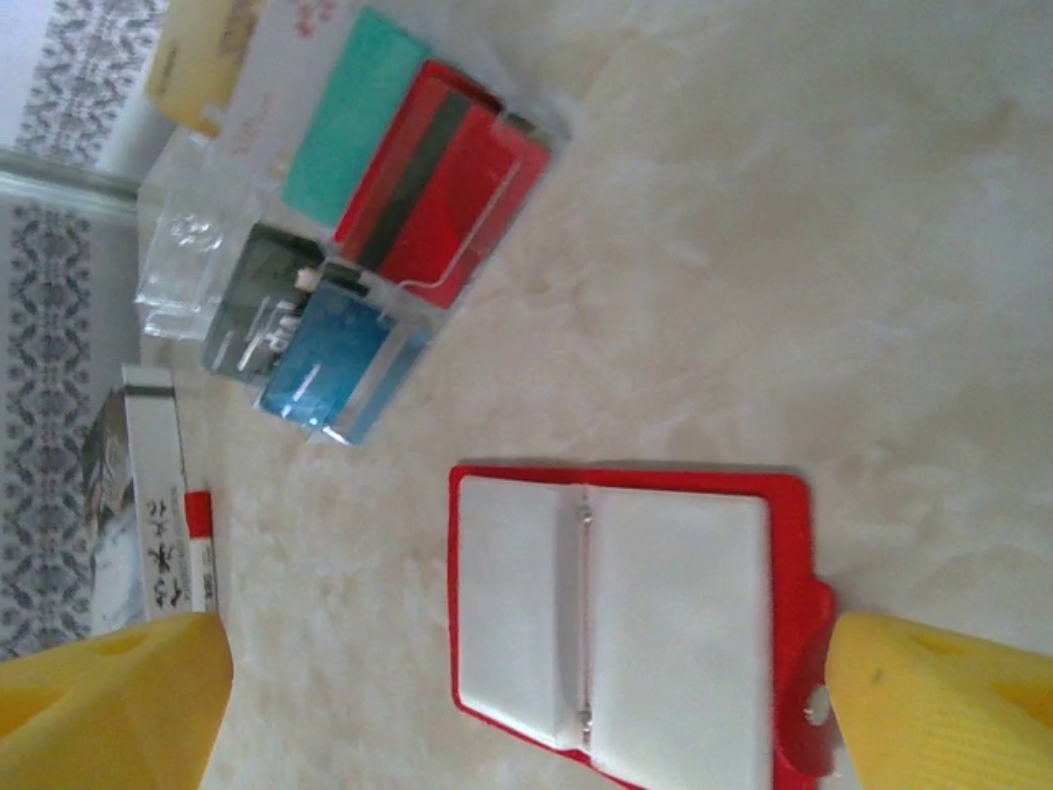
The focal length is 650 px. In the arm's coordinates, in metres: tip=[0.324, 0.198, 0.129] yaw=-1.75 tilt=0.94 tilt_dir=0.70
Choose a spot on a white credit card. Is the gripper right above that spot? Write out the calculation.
White credit card: at (301, 33)
Going straight down, the gripper lands at: (846, 555)
Error right in the image: about -0.156 m
Error up in the image: about 0.189 m
Image right, in the arm's axes = (cos(yaw), sin(yaw)) = (cos(-1.75), sin(-1.75)) = (-0.178, -0.984)
Image up, in the arm's axes = (-sin(yaw), cos(yaw)) = (0.984, -0.178)
Move = error right * image right + error up * image up = -0.156 * (-0.178, -0.984) + 0.189 * (0.984, -0.178) = (0.214, 0.120) m
Goal = tip + move = (0.324, 0.198) + (0.214, 0.120) = (0.538, 0.318) m
Length of the move = sqrt(0.214^2 + 0.120^2) = 0.245 m
Lined up (within 0.02 m)? 0.245 >= 0.02, so no
